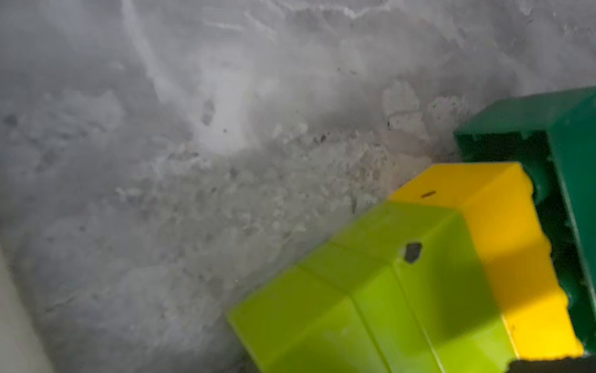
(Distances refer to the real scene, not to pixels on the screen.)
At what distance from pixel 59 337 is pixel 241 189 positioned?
0.141ft

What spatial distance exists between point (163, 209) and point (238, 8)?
0.04 meters

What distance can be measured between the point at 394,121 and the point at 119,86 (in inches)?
2.42

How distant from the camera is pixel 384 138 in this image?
0.370 ft

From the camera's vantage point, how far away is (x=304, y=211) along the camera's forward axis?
0.11 m

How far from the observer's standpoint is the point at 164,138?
0.10 meters

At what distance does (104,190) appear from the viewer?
93 mm

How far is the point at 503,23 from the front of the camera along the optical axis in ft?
0.41

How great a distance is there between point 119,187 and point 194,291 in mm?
24

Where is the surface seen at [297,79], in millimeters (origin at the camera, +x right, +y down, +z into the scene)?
(1, -23, 105)

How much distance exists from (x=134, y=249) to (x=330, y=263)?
0.130ft

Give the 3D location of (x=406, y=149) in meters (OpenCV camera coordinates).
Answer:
(0.029, -0.009, 0.115)

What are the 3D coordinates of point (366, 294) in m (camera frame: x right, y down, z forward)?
(0.014, 0.020, 0.083)

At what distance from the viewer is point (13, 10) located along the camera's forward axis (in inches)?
3.49

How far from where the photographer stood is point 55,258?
3.57 inches

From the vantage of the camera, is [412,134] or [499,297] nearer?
[499,297]

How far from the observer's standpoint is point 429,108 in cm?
11.7

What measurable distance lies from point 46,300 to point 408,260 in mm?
68

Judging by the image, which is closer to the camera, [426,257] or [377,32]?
[426,257]

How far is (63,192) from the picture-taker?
0.298 feet
